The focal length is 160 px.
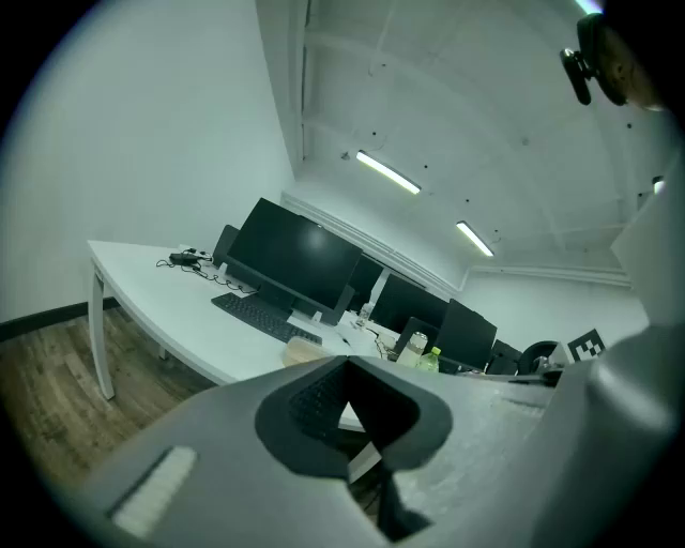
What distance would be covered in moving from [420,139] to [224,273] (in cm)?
294.4

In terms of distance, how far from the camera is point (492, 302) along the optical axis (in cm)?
265.2

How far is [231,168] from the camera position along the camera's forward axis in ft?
4.614

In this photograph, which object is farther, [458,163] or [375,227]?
[375,227]

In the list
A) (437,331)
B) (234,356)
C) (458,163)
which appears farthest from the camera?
(458,163)

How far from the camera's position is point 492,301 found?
2662 millimetres

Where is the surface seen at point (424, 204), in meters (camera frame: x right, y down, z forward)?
(1.688, -1.480, 3.048)

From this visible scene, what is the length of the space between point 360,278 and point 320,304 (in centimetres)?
42.4

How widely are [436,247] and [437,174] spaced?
1.729 metres

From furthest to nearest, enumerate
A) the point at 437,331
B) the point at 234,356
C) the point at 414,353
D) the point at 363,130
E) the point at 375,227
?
the point at 375,227 > the point at 363,130 > the point at 437,331 > the point at 414,353 > the point at 234,356

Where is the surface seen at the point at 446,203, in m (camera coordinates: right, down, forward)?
(2.019, -1.404, 2.722)

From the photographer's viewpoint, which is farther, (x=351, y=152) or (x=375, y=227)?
(x=375, y=227)

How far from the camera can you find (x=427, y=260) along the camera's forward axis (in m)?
3.504

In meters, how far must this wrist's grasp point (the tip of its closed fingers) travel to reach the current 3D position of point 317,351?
0.414

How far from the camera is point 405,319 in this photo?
109.5 cm

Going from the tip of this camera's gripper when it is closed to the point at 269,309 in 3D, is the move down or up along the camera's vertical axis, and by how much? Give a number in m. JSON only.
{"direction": "down", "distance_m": 0.096}

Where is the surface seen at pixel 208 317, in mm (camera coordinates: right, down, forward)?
(-391, 122, 377)

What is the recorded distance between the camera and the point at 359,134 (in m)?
2.264

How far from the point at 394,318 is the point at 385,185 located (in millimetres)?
3024

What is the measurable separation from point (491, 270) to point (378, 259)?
2693 millimetres

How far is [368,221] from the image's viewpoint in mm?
3375

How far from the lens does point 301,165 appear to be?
10.602ft

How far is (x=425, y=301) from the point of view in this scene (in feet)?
3.594

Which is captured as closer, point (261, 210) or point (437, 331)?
point (261, 210)

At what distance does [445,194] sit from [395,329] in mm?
2847

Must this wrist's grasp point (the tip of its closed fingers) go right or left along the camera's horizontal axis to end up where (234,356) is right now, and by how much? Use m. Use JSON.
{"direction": "left", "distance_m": 0.263}

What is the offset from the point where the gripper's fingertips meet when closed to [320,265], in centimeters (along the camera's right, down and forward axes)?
(-10.9, -9.3, 57.6)
